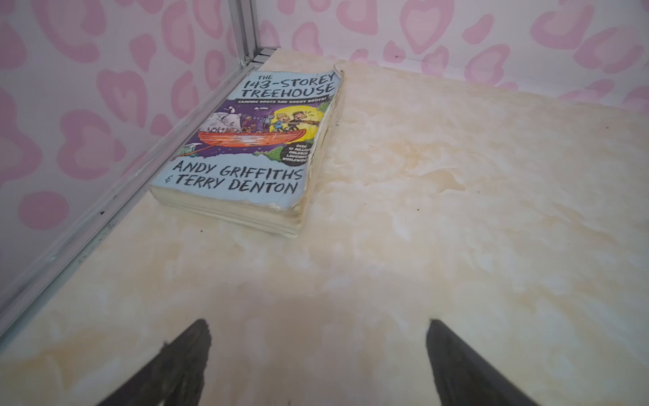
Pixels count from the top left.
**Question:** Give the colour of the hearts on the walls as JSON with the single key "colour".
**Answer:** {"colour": "pink"}

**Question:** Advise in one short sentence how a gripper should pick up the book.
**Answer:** Grip it firmly across its closed spine and pages so that it doesn't flop open.

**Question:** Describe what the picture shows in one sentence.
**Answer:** A paperback copy of The 143-Storey Treehouse lies on a cream, marble-patterned surface beside walls decorated with pink hearts, with two dark gripper fingers at the bottom edge.

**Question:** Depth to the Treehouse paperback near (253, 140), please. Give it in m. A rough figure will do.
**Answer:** 0.21 m

